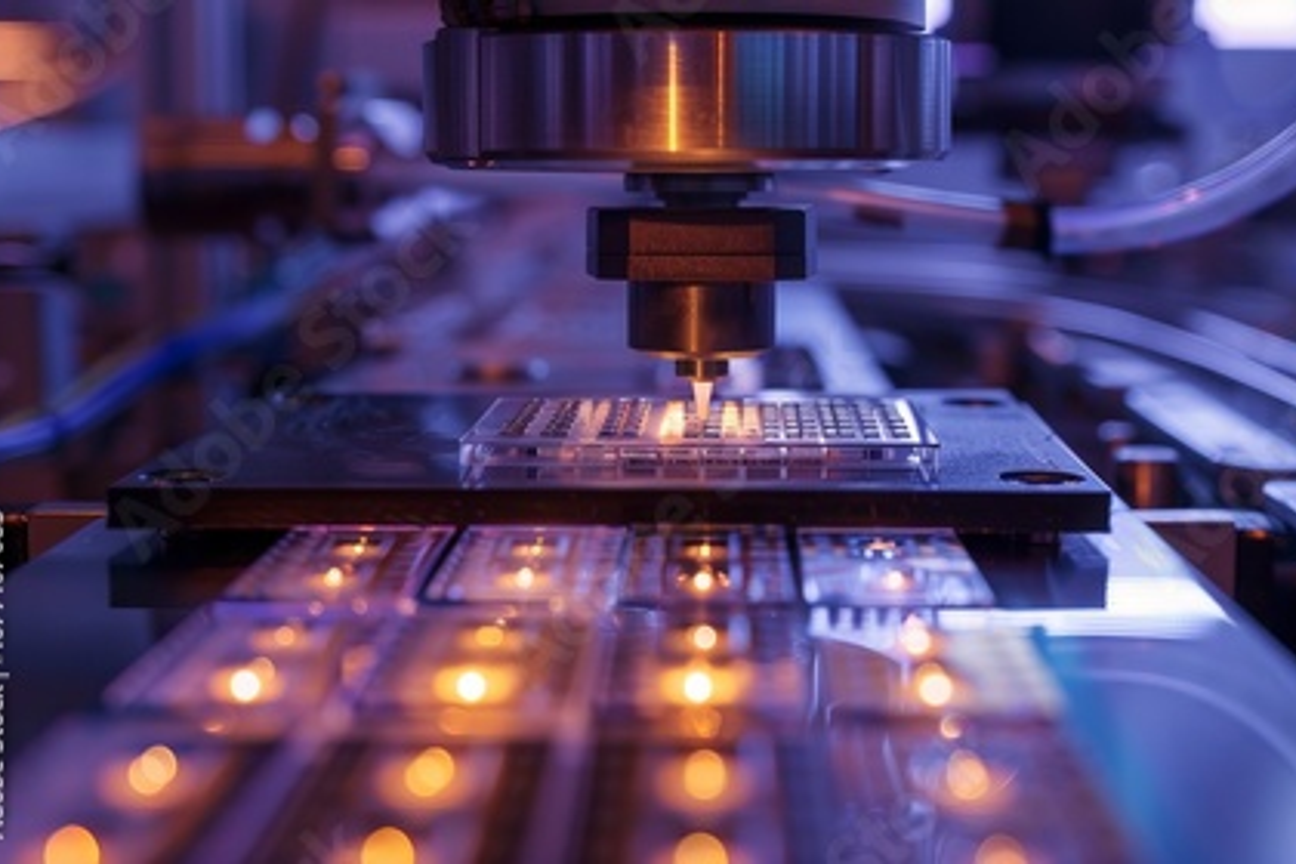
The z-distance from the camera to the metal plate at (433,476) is 757 mm.
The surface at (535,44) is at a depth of 703 mm.
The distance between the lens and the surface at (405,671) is 617 mm.
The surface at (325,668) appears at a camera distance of 619 mm.
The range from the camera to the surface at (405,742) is 577 mm.
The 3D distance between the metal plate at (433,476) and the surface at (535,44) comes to 122 mm.
